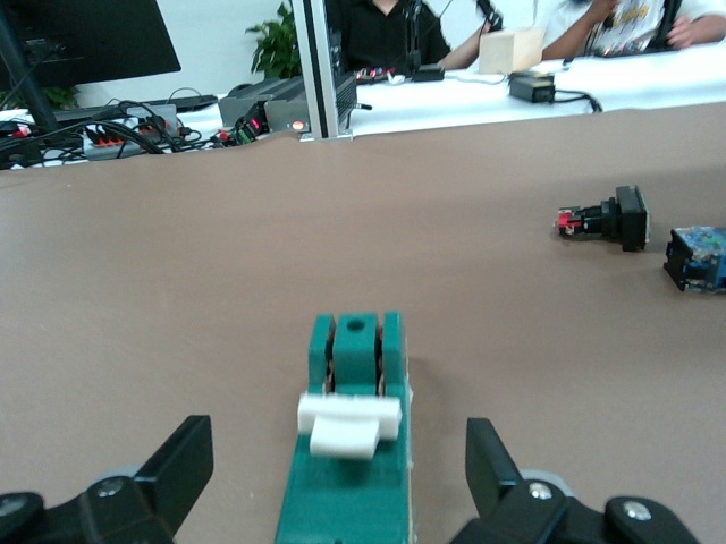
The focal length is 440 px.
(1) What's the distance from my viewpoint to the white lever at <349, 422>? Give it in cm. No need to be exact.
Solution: 16 cm
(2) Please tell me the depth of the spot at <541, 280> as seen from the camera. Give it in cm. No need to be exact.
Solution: 30 cm
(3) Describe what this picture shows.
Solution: A gripper's two black fingers are on either side of a green device with a white part on a brown surface, with small electronic parts to the right and people at a white table in the background.
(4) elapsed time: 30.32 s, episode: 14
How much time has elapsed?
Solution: 30.32 s
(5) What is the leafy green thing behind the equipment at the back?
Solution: A plant
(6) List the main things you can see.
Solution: Gripper fingers, green and white device, small electronic parts, cables, monitor, plant, two people
